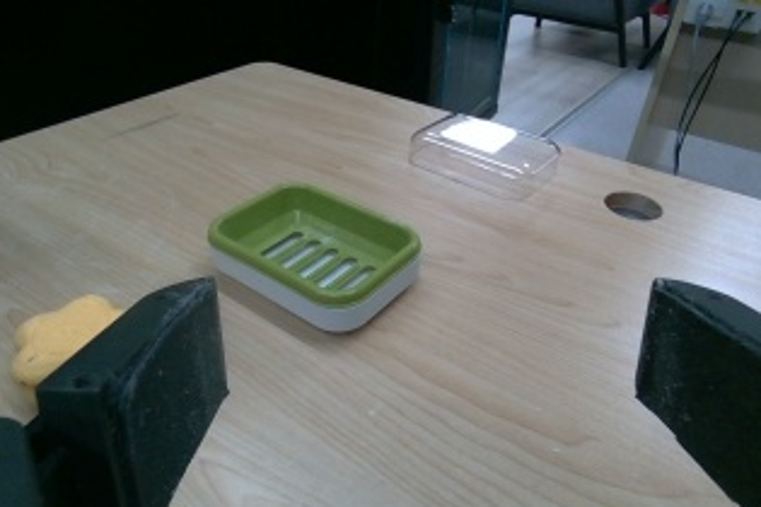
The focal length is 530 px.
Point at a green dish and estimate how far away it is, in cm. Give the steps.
Location: (315, 252)
Endpoints: (224, 217), (401, 294)
Apparent size = sqrt((401 - 224)^2 + (294 - 217)^2) = 193 px
Physical size ≈ 13.4 cm
Depth = focal length * physical size / apparent size = 530 * 13.4 / 193 = 36.8 cm
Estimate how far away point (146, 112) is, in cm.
59.7
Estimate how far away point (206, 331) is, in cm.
8.7
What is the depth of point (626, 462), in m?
0.264
